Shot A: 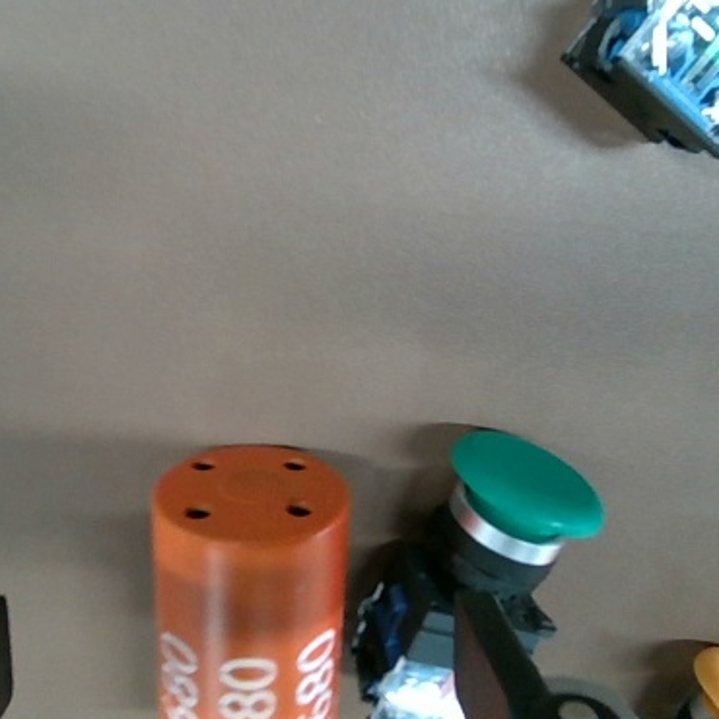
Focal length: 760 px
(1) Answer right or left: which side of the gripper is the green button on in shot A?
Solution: right
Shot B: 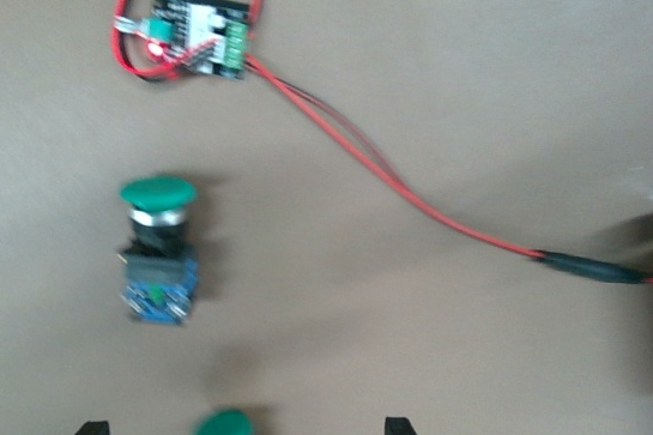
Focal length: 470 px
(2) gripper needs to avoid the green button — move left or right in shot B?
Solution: right
